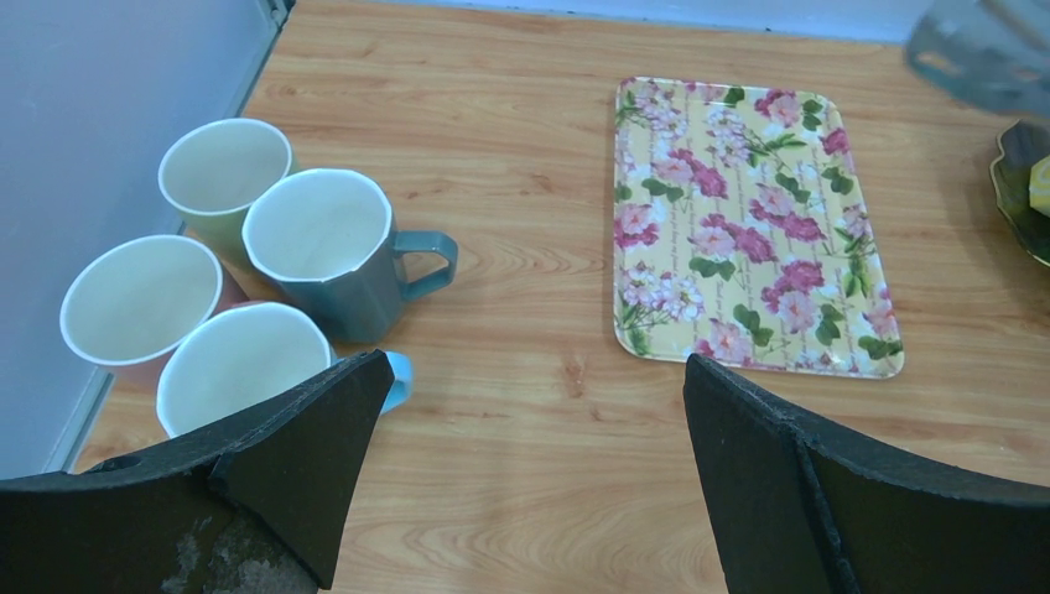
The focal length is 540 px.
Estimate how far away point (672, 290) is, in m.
0.419
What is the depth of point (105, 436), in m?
0.351
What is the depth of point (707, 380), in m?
0.130
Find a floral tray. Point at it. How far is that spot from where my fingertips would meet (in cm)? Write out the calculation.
Where the fingertips would meet: pixel (529, 365), depth: about 14.9 cm
Floral tray: pixel (753, 290), depth: about 42.1 cm
Ahead = object depth - fingertip depth = 42.1 - 14.9 = 27.2 cm
Right of the fingertips: about 17.4 cm
Down from the fingertips: about -2.7 cm
Straight-line distance = sqrt(ahead^2 + right^2 + down^2) = sqrt(27.2^2 + 17.4^2 + (-2.7)^2) = 32.4 cm
